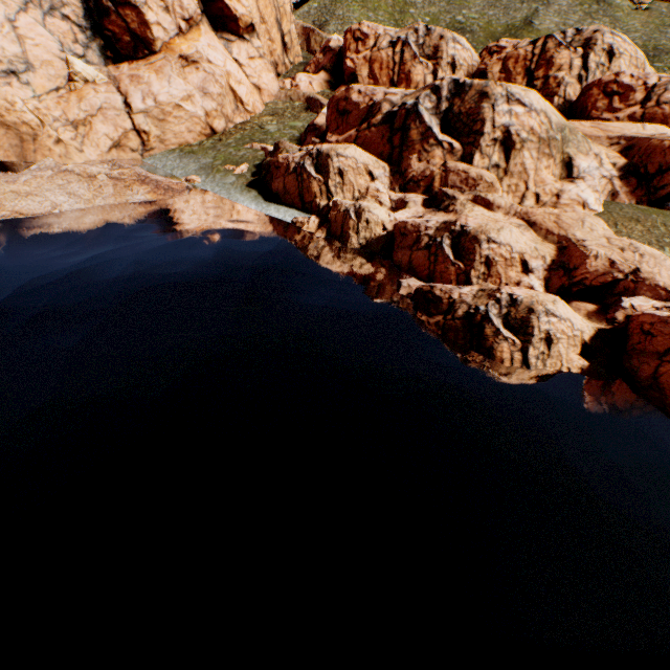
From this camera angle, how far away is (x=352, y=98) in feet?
85.8

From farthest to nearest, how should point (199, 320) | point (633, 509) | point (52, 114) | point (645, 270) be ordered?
point (52, 114), point (645, 270), point (199, 320), point (633, 509)

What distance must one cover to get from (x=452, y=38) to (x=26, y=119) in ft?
149

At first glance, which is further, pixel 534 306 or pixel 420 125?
pixel 420 125

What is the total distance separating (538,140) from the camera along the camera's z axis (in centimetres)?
2148

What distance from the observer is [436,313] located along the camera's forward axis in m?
14.9

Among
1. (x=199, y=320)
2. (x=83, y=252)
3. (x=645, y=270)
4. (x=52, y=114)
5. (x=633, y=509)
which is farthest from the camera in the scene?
(x=52, y=114)

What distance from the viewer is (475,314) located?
1370 cm

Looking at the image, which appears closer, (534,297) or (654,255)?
(534,297)

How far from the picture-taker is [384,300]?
52.7 feet

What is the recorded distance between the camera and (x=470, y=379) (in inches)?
480

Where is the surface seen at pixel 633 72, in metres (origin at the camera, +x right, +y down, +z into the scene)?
(26.74, -23.46, 29.97)

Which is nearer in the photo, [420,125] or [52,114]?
[420,125]

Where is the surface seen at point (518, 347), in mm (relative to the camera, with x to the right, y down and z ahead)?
(7168, 470, 13070)

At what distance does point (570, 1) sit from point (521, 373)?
8911 cm

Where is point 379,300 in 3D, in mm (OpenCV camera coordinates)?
(2127, -1627, 16016)

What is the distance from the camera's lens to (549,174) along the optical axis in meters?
22.4

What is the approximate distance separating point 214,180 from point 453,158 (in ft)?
61.6

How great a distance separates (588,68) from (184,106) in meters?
41.2

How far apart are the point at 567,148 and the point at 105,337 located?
2930 cm

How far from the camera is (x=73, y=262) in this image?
15383 millimetres

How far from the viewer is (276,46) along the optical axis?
45969mm

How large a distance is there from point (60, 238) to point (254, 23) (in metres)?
40.8
